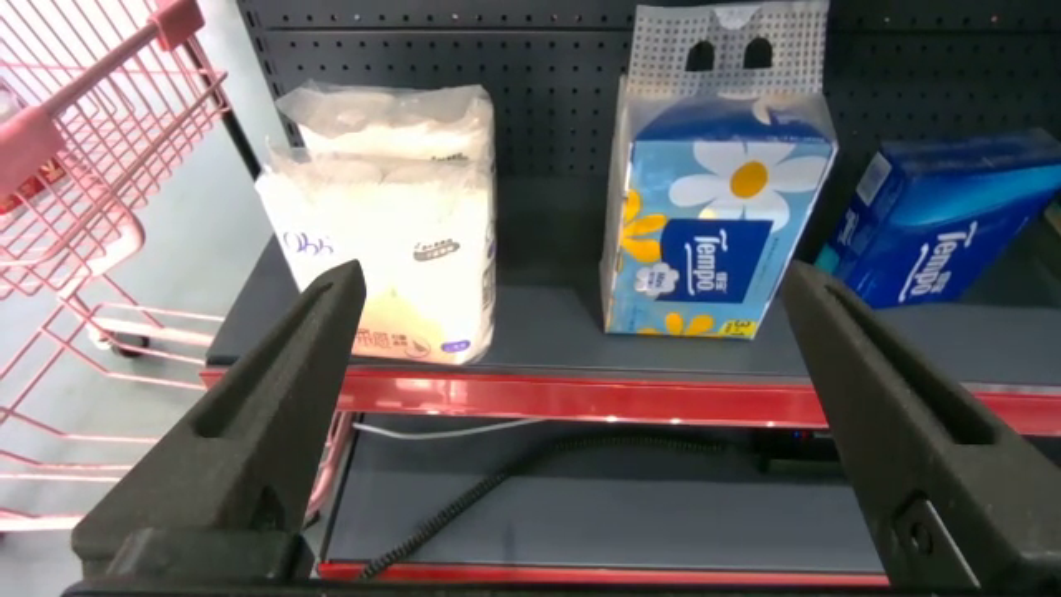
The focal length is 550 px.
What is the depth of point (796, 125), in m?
0.36
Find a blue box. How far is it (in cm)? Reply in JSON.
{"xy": [952, 193], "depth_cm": 42.0}
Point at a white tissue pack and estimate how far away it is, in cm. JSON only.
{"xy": [385, 208], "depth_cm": 38.2}
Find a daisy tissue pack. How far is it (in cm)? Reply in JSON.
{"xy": [723, 146], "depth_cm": 35.2}
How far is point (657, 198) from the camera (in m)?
0.38
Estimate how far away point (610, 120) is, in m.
0.60
